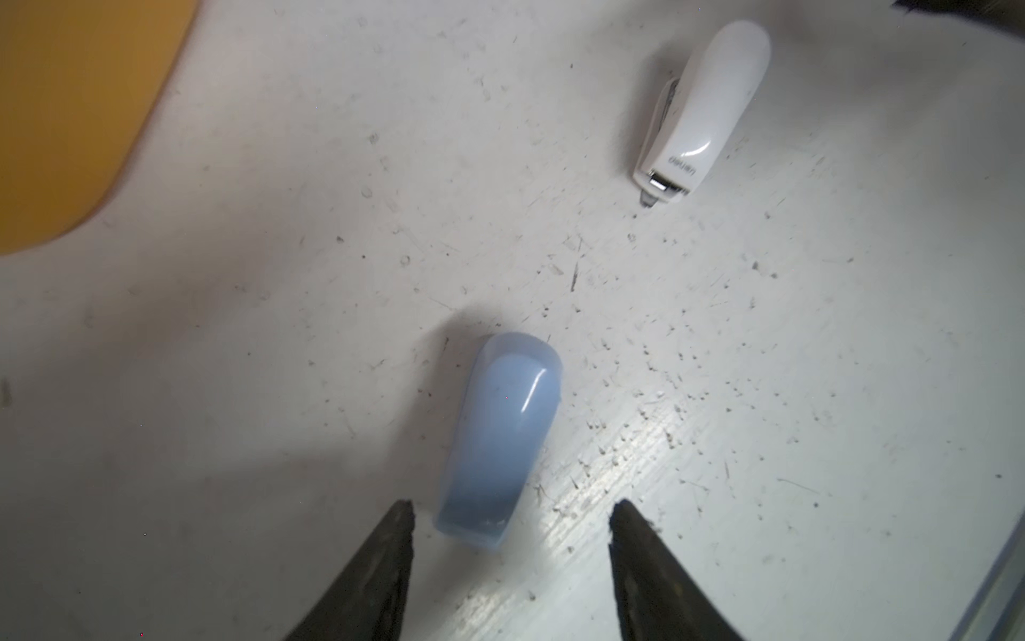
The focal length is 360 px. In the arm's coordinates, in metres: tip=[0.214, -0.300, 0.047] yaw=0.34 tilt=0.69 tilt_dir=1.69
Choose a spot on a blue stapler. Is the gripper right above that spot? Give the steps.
Blue stapler: pixel (499, 438)
Going straight down, the gripper lands at: (500, 509)
Error right in the picture ~ -0.002 m
Error up in the picture ~ 0.020 m
Picture right, in the arm's axes = (cos(yaw), sin(yaw)) = (cos(0.34), sin(0.34)) = (0.943, 0.333)
Picture up, in the arm's axes = (-sin(yaw), cos(yaw)) = (-0.333, 0.943)
Move = error right * picture right + error up * picture up = -0.002 * (0.943, 0.333) + 0.020 * (-0.333, 0.943) = (-0.009, 0.018) m
Target = tip + move = (0.214, -0.300) + (-0.009, 0.018) = (0.205, -0.282) m
Length of the move = sqrt((-0.009)**2 + 0.018**2) = 0.02012 m
Lined up (within 0.02 m)? 0.02012 >= 0.02, so no
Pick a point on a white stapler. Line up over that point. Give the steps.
White stapler: pixel (701, 106)
Going straight down, the gripper lands at: (500, 509)
Error right in the picture ~ 0.074 m
Error up in the picture ~ 0.128 m
Picture right, in the arm's axes = (cos(yaw), sin(yaw)) = (cos(0.34), sin(0.34)) = (0.943, 0.333)
Picture up, in the arm's axes = (-sin(yaw), cos(yaw)) = (-0.333, 0.943)
Move = error right * picture right + error up * picture up = 0.074 * (0.943, 0.333) + 0.128 * (-0.333, 0.943) = (0.027, 0.145) m
Target = tip + move = (0.214, -0.300) + (0.027, 0.145) = (0.241, -0.155) m
Length of the move = sqrt(0.027**2 + 0.145**2) = 0.147 m
Already lined up (within 0.02 m)? 0.147 >= 0.02, so no
